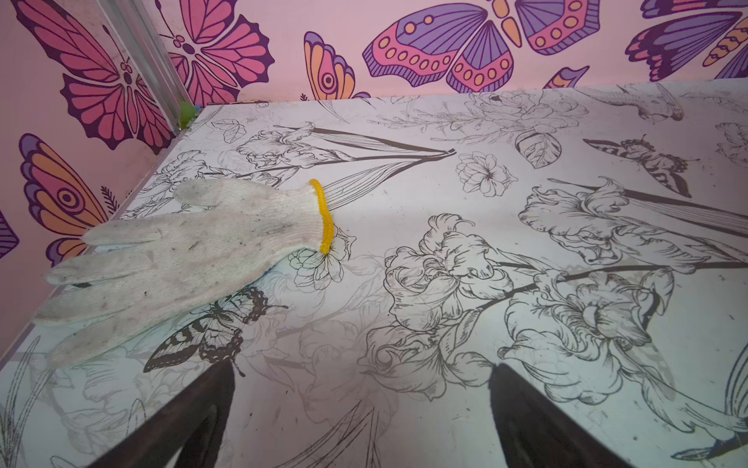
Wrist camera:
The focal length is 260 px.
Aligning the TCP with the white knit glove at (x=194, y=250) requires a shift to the left.
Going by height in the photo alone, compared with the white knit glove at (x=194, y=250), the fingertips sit lower.
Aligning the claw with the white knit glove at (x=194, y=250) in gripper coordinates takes 13.2 cm left and 2.3 cm down.
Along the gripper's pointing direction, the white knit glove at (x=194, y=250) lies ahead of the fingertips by 12.4 cm.
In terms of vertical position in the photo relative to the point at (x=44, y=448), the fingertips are further up.
